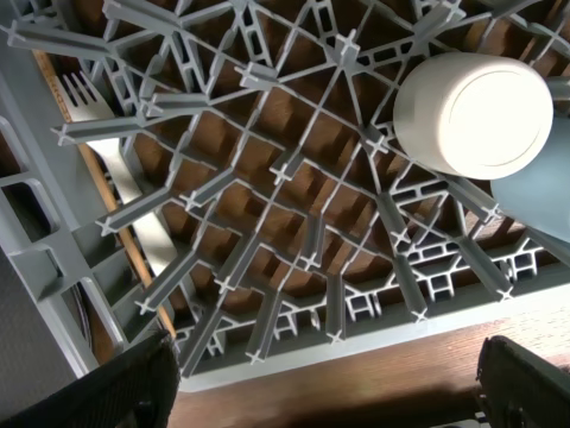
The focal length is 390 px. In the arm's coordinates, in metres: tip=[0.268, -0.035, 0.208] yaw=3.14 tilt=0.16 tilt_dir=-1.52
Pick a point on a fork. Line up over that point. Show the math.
Fork: pixel (88, 107)
Spot straight below the gripper: (333, 189)
Gap right in the picture ≈ -0.175 m
Gap up in the picture ≈ 0.059 m
Picture right, in the arm's axes = (cos(yaw), sin(yaw)) = (cos(3.14), sin(3.14)) = (-1.000, 0.002)
Picture up, in the arm's axes = (-sin(yaw), cos(yaw)) = (-0.002, -1.000)
Move = gap right * picture right + gap up * picture up = -0.175 * (-1.000, 0.002) + 0.059 * (-0.002, -1.000) = (0.175, -0.059) m
New position = tip + move = (0.268, -0.035) + (0.175, -0.059) = (0.443, -0.094) m
Length of the move = sqrt(0.175^2 + (-0.059)^2) = 0.185 m
Lined up already (within 0.02 m)? 0.185 >= 0.02, so no
